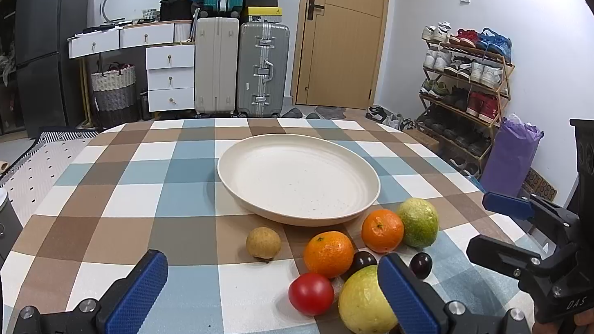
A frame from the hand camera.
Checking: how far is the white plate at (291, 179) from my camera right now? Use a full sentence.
The range from the camera to the white plate at (291, 179) is 30.4 cm.

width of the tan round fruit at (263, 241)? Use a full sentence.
For the tan round fruit at (263, 241), the width is 2.7 cm.

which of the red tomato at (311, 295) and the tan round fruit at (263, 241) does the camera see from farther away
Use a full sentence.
Looking at the red tomato at (311, 295) and the tan round fruit at (263, 241), the one further back is the tan round fruit.

